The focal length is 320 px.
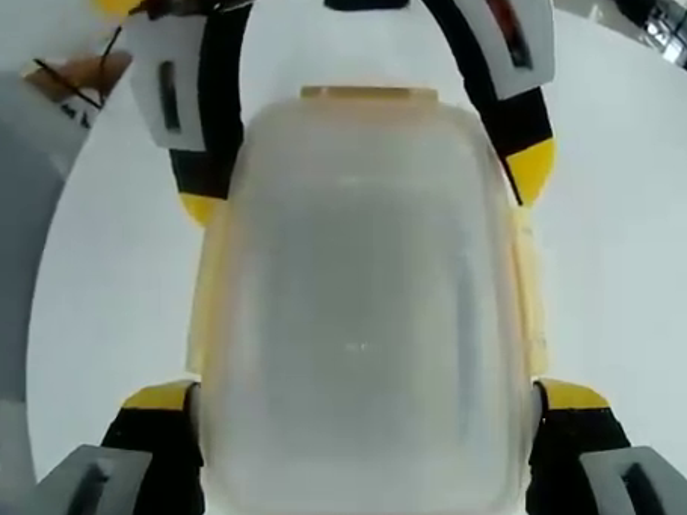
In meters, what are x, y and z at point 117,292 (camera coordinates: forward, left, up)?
(0.180, 0.156, -0.027)

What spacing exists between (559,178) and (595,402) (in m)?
0.172

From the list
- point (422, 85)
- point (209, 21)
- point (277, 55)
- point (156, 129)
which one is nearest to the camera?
point (209, 21)

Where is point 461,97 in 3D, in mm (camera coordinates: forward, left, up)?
(223, -95, 129)

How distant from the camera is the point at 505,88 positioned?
0.235 ft

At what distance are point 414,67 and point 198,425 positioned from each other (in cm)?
29.1

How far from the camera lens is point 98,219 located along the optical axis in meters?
0.200

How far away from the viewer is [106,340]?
0.169 metres

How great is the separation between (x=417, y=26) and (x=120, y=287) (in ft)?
1.177

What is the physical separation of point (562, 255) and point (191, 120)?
0.214 m

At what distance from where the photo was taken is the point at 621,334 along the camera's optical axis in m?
0.152

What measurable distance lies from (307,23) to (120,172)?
0.239m

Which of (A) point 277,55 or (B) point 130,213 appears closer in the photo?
(B) point 130,213

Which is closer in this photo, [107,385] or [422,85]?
[107,385]

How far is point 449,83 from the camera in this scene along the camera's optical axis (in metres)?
0.230

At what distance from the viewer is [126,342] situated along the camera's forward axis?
6.65 inches

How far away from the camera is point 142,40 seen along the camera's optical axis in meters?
0.057

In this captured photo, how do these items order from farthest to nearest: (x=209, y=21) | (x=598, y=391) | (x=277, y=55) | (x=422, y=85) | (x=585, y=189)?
1. (x=277, y=55)
2. (x=422, y=85)
3. (x=585, y=189)
4. (x=598, y=391)
5. (x=209, y=21)

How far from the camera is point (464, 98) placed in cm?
22.3

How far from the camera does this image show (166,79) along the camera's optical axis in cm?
7.0

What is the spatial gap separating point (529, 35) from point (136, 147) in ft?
0.930

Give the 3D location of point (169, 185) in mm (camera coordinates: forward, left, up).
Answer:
(206, 128, 51)

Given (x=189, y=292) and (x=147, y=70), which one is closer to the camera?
(x=147, y=70)
